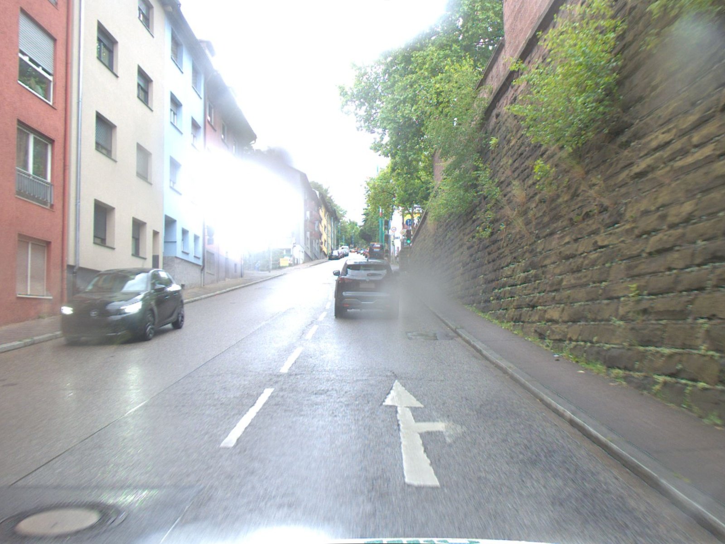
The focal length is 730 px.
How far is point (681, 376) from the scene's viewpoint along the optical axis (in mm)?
7770

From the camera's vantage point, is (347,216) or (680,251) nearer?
(680,251)

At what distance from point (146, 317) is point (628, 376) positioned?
9.93 meters

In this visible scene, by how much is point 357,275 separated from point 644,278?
36.8 feet

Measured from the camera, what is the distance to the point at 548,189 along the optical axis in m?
14.4

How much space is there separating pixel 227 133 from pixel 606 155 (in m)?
37.5

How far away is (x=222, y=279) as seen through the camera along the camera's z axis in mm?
43831

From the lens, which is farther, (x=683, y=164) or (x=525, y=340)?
(x=525, y=340)

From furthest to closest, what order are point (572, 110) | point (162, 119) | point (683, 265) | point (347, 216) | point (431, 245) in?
point (431, 245) → point (162, 119) → point (347, 216) → point (572, 110) → point (683, 265)

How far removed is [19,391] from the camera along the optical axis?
9319 millimetres

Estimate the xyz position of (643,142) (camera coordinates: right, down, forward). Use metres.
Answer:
(3.90, -1.72, 10.04)

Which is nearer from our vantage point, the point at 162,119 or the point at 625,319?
the point at 625,319

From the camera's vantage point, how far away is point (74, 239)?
21.5 meters

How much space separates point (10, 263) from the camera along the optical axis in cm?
1805

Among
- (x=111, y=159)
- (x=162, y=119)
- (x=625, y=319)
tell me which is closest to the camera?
(x=625, y=319)

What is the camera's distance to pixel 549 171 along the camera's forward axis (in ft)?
47.2

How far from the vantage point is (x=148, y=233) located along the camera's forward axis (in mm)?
28617

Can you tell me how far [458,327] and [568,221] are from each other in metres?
4.70

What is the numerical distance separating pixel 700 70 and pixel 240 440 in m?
6.61

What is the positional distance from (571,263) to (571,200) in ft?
4.37

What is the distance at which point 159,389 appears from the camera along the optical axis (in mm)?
9241

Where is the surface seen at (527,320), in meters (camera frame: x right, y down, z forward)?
(3.41, 0.95, 15.07)

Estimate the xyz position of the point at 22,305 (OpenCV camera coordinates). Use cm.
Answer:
(-852, 81, 1861)
